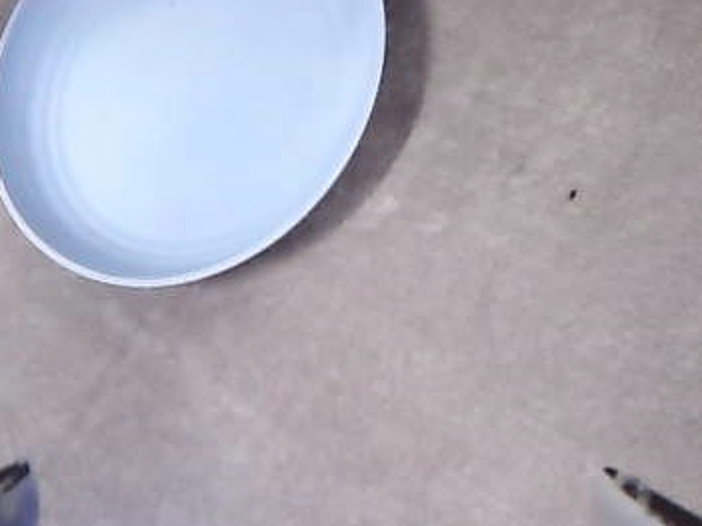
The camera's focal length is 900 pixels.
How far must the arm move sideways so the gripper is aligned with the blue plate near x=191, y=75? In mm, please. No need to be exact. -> Estimate: 65 millimetres left.
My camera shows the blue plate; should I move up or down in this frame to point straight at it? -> In the picture, up.
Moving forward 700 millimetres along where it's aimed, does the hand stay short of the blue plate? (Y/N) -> N
